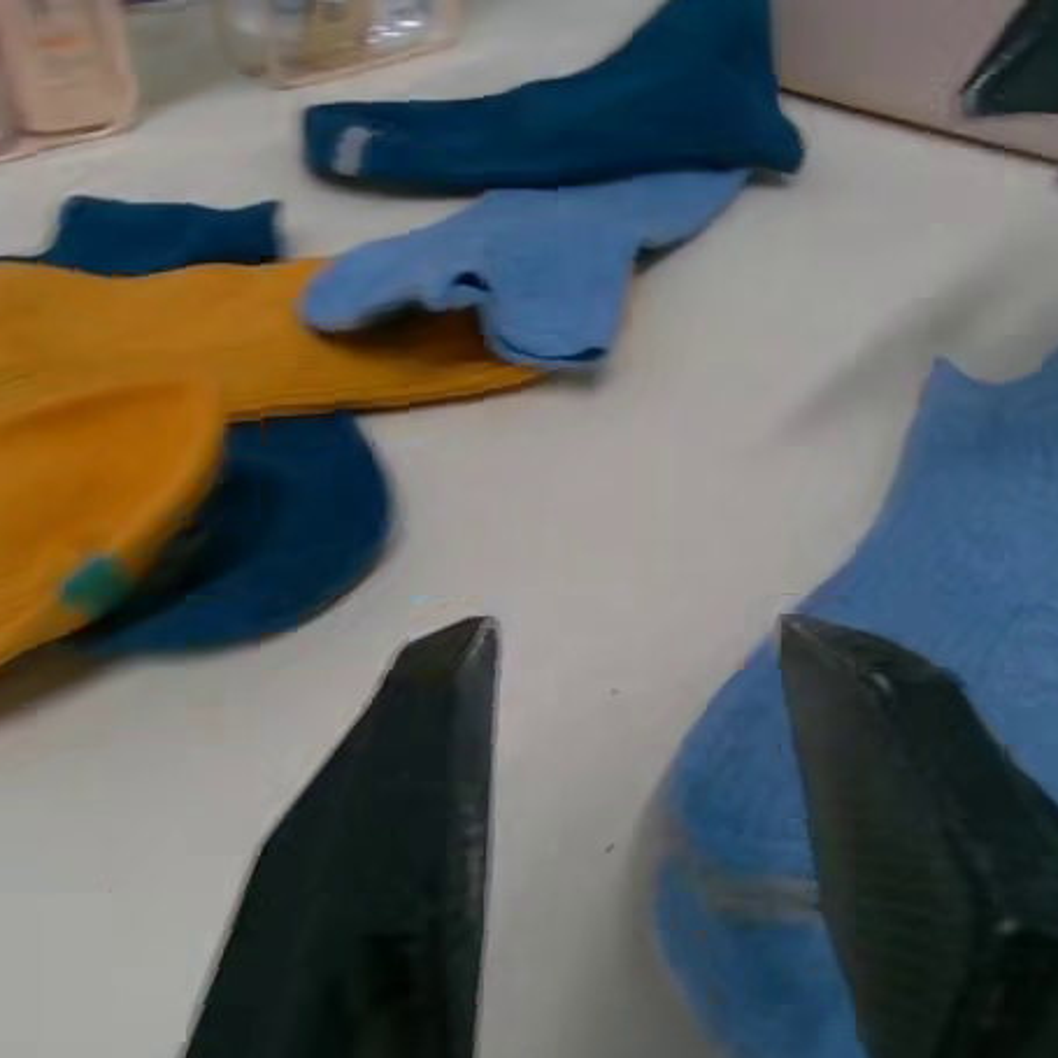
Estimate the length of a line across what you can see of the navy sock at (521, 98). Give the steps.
Physical size ≈ 18.2 cm
Endpoints: (308, 112), (774, 83)
Size in the image = √((774 − 308)² + (112 − 83)²) = 467 px
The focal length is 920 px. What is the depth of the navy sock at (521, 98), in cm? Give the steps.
Depth = focal length × physical size / size in the image = 920 × 18.2 / 467 = 35.9 cm
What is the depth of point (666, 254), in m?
0.318
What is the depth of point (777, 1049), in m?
0.126
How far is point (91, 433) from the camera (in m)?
0.195
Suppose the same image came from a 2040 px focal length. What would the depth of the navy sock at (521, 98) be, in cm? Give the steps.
Depth = focal length × physical size / size in the image = 2040 × 18.2 / 467 = 79.5 cm
